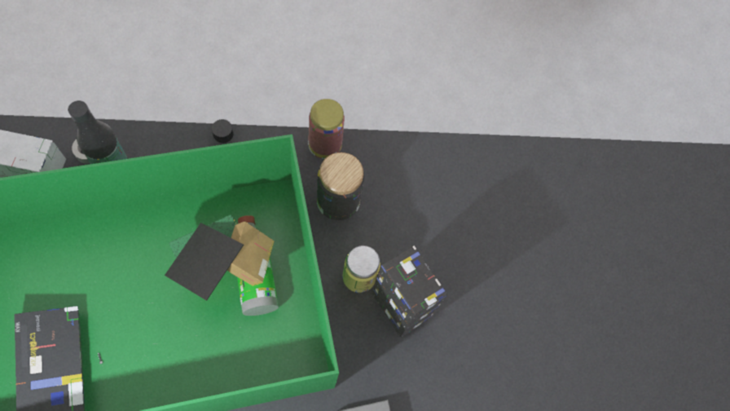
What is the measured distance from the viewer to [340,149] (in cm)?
129.4

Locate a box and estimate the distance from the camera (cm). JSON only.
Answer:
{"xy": [407, 291], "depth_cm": 102.8}

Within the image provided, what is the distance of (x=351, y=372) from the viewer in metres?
1.148

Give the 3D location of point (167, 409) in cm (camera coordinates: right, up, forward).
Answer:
(-28.1, -29.1, 95.3)

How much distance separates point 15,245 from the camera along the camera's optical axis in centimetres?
118.1

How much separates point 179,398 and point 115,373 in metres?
0.116

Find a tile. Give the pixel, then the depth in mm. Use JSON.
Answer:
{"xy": [204, 261], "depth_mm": 1072}

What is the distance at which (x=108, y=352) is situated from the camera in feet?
3.690

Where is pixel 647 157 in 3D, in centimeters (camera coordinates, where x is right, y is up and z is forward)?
(57.3, 9.7, 135.9)

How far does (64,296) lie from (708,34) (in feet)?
7.593

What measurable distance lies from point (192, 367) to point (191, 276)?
170mm

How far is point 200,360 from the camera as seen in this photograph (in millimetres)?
1132

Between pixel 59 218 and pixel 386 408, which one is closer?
pixel 386 408

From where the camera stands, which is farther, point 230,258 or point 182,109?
point 182,109

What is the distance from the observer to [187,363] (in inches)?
44.43

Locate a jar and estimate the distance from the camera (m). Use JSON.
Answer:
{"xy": [361, 268], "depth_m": 1.119}

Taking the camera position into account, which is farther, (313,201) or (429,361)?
(313,201)

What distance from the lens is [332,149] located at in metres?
1.262

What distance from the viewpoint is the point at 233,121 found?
213.9 cm

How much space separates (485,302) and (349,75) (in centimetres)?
122.5
